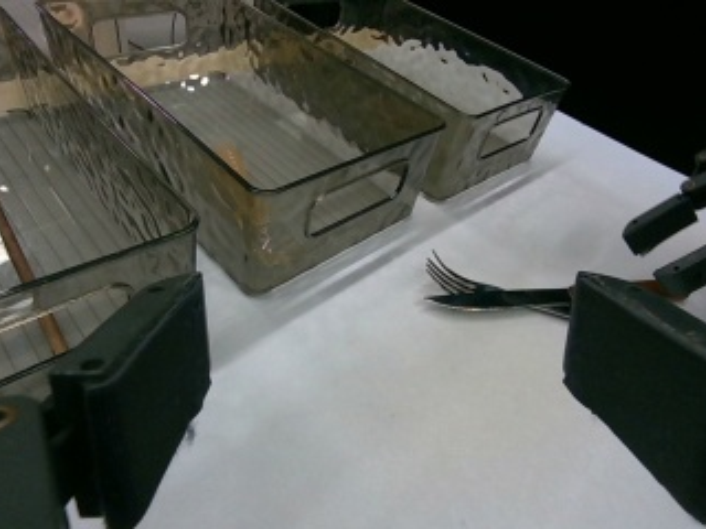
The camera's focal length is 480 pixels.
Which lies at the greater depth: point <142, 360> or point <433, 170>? point <433, 170>
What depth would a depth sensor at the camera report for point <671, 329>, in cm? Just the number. 7.4
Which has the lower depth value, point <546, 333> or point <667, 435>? point <667, 435>
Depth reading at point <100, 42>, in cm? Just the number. 37.5
